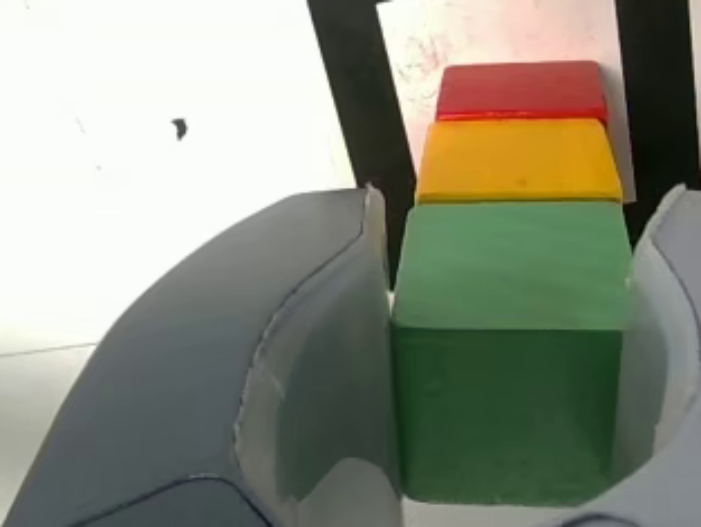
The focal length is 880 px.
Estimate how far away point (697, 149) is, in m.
0.243
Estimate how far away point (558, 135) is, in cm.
18.3
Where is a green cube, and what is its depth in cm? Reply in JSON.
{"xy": [509, 299], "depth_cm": 12.8}
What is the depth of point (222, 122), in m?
0.256
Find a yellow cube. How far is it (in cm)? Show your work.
Location: (475, 160)
Edge pixels: (421, 161), (612, 159)
Apparent size = √((612 - 421)² + (161 - 159)²) = 191 px
Physical size ≈ 3.7 cm
Depth = focal length × physical size / apparent size = 880 × 3.7 / 191 = 17.0 cm
